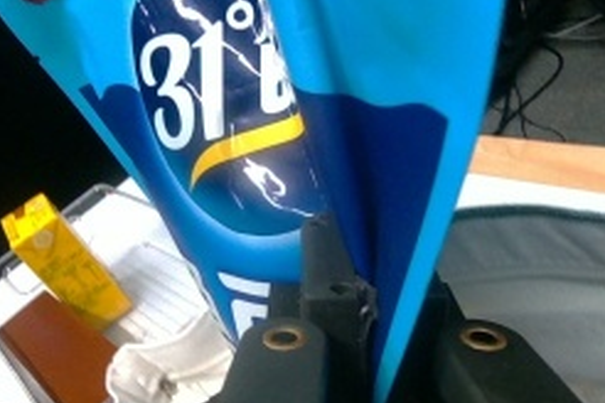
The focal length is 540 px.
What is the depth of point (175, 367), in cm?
26.4
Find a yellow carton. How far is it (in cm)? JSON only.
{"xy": [47, 246], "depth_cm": 41.1}
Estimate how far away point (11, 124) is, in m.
1.155
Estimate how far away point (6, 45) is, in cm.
110.6
